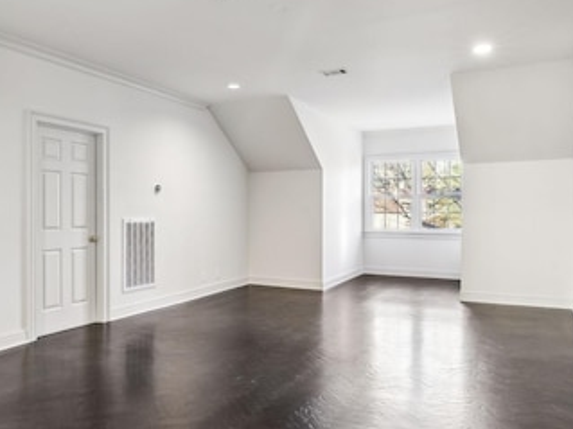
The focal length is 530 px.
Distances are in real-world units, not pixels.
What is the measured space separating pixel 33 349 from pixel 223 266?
3537 mm

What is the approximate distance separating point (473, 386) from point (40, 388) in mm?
2939

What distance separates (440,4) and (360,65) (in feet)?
5.26

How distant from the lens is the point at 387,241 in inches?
381

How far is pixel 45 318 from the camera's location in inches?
194

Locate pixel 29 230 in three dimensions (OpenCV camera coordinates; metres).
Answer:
(-2.32, 0.15, 4.61)

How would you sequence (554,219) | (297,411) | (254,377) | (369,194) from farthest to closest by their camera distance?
(369,194), (554,219), (254,377), (297,411)

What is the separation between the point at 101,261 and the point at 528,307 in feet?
16.5

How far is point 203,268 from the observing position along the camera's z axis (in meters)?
7.26

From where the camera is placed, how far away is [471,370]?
4048mm

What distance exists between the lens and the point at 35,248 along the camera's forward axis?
15.4 feet

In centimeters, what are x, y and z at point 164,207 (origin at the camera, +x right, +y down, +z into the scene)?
(-153, -9, 646)

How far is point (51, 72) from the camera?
15.9 ft

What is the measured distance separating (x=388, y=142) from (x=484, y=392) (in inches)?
261

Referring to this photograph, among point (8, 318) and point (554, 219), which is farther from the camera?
point (554, 219)

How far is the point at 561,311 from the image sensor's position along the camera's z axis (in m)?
6.38

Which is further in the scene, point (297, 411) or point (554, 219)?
point (554, 219)

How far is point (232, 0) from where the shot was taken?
373 centimetres

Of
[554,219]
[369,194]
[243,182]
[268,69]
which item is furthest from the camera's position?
[369,194]

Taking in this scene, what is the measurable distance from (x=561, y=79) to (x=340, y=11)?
9.54ft

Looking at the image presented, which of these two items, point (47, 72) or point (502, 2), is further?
point (47, 72)

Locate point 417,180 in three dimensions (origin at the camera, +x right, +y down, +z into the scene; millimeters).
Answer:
(2283, -605, 9531)

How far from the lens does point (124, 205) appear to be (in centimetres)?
578
